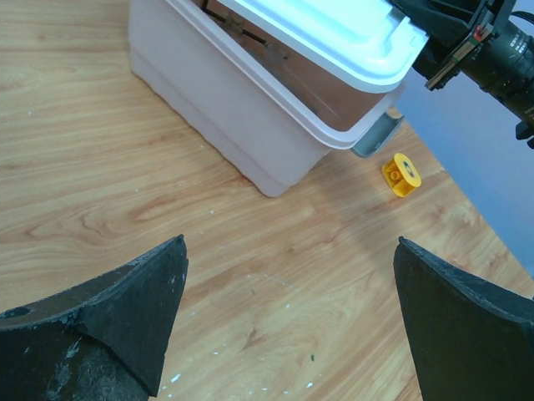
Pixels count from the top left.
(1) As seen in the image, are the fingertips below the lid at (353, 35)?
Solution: Yes.
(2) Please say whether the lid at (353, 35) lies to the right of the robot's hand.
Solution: Yes.
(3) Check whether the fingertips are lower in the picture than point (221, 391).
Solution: No.
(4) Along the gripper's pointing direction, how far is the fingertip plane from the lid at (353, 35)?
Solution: Roughly 0.202 meters.
